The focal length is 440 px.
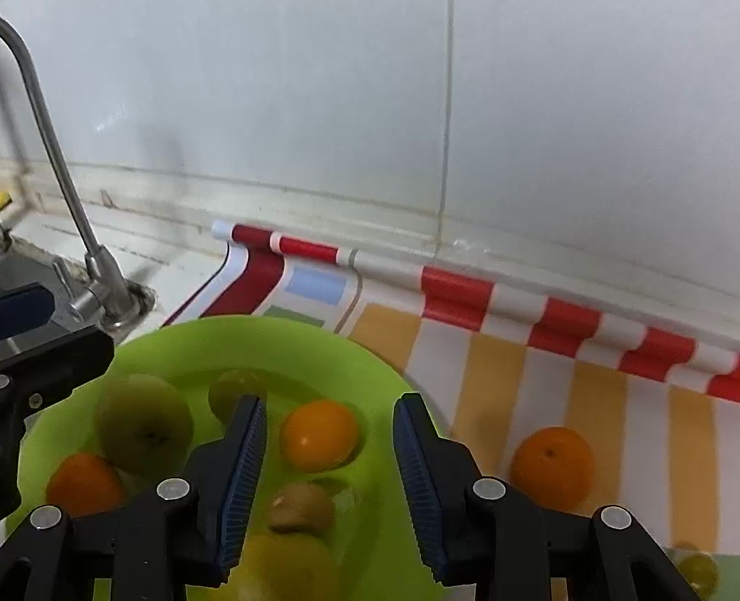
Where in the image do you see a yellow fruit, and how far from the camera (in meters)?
(277, 592), 0.119 meters

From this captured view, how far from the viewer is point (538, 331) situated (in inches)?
10.00

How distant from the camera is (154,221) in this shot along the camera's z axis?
1.116ft

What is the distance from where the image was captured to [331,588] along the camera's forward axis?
0.419 ft

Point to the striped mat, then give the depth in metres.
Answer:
[679,439], 0.202 metres

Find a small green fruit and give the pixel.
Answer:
(236, 389)

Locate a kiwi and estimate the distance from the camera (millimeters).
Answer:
(300, 507), 160 millimeters

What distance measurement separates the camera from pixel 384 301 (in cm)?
28.8

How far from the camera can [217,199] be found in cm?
31.2

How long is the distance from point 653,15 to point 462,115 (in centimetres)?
11.6

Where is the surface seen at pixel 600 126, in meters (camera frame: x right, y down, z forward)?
(0.117, -0.085, 0.185)

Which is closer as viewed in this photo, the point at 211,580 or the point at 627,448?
the point at 211,580

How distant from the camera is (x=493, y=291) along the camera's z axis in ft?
0.799

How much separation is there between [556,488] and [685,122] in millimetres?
182

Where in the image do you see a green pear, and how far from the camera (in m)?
(142, 422), 0.167 m

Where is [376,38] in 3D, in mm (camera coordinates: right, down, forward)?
(6, -135, 199)

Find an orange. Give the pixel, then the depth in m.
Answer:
(319, 434), 0.185 m

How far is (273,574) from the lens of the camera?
0.122 m

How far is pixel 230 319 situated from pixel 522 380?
0.175 metres

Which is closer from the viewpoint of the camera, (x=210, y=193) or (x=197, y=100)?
(x=197, y=100)

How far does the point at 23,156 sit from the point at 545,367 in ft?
1.929

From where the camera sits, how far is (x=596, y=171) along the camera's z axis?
0.201 m

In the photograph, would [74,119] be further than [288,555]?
Yes
